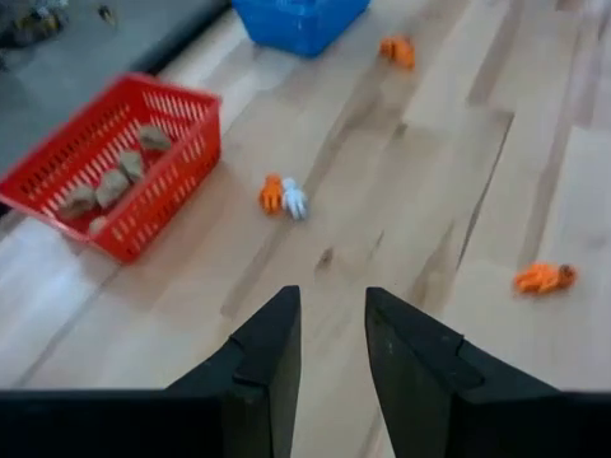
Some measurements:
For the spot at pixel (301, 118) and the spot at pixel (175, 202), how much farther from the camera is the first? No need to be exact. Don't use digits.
Six centimetres.
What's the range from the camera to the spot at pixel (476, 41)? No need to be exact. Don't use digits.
Forty-two centimetres.
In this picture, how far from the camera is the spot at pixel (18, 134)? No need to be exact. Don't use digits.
One hundred eighty-six centimetres.
